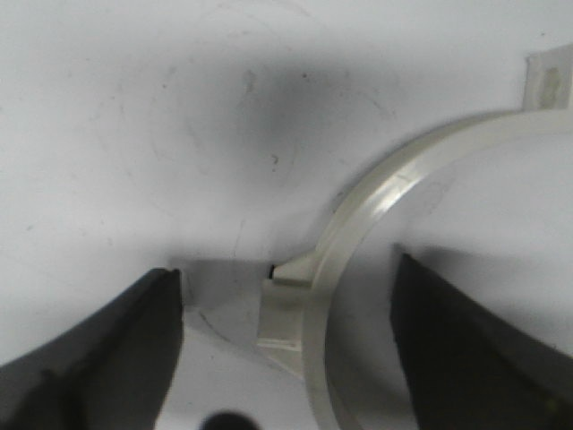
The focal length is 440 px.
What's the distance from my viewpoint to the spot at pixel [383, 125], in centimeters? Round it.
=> ~12 cm
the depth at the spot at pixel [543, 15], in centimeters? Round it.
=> ~12 cm
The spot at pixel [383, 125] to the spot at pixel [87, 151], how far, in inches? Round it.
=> ~3 in
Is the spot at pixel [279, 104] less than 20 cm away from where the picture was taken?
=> yes
